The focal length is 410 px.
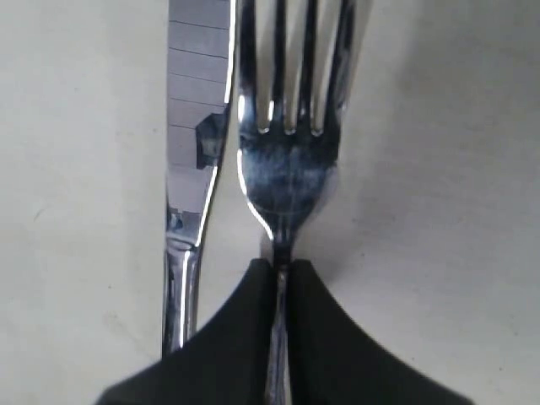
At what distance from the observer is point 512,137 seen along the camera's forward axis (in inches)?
3.69

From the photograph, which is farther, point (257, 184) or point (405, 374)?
point (257, 184)

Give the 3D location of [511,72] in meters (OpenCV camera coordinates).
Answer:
(0.051, -0.024, 0.088)

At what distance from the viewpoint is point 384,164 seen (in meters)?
0.104

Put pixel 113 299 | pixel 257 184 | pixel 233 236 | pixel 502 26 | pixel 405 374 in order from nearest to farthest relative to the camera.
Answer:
pixel 405 374
pixel 502 26
pixel 257 184
pixel 233 236
pixel 113 299

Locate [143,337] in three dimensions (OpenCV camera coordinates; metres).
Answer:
(-0.047, 0.057, 0.158)

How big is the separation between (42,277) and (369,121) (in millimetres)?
134

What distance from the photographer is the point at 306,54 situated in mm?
96

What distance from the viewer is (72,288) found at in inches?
6.20

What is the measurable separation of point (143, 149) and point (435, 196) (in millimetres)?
82

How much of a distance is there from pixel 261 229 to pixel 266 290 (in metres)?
0.029

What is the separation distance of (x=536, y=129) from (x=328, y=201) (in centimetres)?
5.0

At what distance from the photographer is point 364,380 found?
6.1cm

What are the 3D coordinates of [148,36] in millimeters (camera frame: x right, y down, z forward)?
(-31, -38, 107)

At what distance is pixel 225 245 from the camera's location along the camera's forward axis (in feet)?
0.424

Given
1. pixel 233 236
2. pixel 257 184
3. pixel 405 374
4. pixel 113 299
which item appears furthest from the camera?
pixel 113 299

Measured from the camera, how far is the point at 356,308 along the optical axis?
0.126m

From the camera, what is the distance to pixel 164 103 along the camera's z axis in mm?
114

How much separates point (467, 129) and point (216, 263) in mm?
82

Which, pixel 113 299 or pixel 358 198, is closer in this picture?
pixel 358 198

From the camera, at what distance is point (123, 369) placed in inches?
6.71
